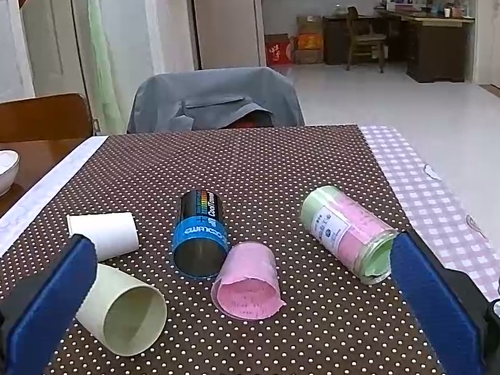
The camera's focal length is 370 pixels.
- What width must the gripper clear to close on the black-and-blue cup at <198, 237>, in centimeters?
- ~6.7 centimeters
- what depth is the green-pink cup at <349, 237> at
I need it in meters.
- ~0.374 meters
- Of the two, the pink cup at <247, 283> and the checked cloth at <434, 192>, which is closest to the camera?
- the pink cup
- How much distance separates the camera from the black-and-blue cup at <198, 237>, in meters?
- ~0.390 meters
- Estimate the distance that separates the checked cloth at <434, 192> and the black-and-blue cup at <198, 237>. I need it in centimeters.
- ~37.9 centimeters
